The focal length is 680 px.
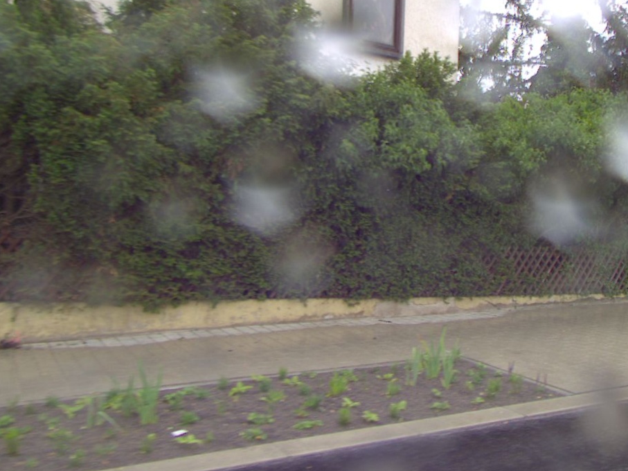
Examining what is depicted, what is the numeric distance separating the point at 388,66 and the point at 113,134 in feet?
14.3

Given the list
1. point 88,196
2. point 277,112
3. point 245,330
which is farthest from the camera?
point 245,330

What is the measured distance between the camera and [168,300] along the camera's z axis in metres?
8.47

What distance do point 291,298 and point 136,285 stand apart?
6.78 feet

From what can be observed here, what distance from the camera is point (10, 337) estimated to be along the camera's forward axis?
7656 millimetres

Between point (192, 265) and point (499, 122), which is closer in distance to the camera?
point (192, 265)

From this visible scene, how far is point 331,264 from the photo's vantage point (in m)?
9.38

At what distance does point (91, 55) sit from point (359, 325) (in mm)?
4828

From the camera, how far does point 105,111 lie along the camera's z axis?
7171 mm

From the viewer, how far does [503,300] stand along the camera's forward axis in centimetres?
1084

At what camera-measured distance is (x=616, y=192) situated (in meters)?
11.3

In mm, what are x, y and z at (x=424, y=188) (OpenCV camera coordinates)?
(1539, -630, 9322)

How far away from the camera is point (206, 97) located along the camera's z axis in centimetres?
816

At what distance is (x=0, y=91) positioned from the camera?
7.17m

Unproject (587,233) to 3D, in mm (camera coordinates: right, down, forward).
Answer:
(4813, -27, 11642)

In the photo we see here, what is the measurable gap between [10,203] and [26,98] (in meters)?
1.76

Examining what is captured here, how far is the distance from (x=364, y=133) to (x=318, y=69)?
1059 millimetres

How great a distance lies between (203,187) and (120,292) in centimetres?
156

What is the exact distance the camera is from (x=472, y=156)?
9.28 meters

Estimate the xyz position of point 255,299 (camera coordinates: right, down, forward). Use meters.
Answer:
(-0.75, 0.80, 9.00)

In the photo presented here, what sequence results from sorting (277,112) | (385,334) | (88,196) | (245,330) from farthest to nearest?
(385,334) → (245,330) → (277,112) → (88,196)

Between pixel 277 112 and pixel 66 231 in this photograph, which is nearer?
pixel 66 231

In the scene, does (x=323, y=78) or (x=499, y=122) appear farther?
(x=499, y=122)
